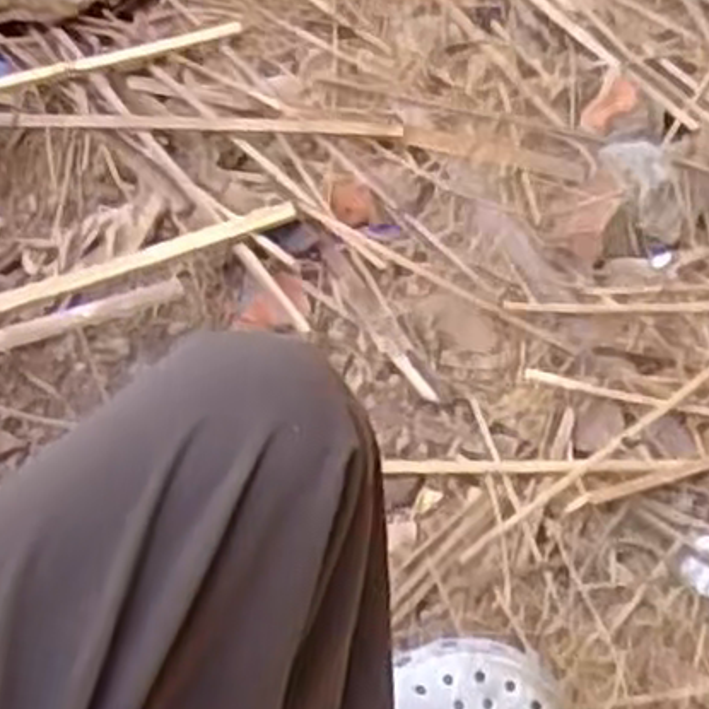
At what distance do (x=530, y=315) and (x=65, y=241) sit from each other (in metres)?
0.435

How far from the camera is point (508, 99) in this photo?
1.253m

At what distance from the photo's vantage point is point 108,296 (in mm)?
1004

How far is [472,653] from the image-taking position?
912 mm

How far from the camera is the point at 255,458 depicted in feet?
1.739

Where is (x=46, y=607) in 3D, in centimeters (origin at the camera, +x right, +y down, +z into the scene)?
(-13.1, 10.7, 52.7)

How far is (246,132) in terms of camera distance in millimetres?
1196

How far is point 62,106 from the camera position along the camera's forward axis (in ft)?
3.978

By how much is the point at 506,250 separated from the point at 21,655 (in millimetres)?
736

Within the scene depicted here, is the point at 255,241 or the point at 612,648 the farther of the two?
the point at 255,241

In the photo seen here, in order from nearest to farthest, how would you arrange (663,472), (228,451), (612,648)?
(228,451) < (612,648) < (663,472)

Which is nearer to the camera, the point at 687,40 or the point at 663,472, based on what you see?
the point at 663,472

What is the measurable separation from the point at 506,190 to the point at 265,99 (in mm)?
251

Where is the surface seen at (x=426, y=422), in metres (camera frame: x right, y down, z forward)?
(0.060, 0.058, 1.085)

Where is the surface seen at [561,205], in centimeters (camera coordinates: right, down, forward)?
(19.3, -14.1, 119.3)

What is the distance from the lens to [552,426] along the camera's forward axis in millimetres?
1082

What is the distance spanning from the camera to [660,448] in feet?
3.537

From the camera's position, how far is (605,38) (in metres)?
1.348

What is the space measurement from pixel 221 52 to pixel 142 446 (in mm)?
791

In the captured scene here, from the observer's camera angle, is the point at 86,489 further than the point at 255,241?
No

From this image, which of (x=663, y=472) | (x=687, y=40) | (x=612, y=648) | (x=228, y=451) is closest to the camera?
(x=228, y=451)

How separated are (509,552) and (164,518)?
53.8 centimetres

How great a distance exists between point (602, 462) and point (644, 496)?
0.142ft
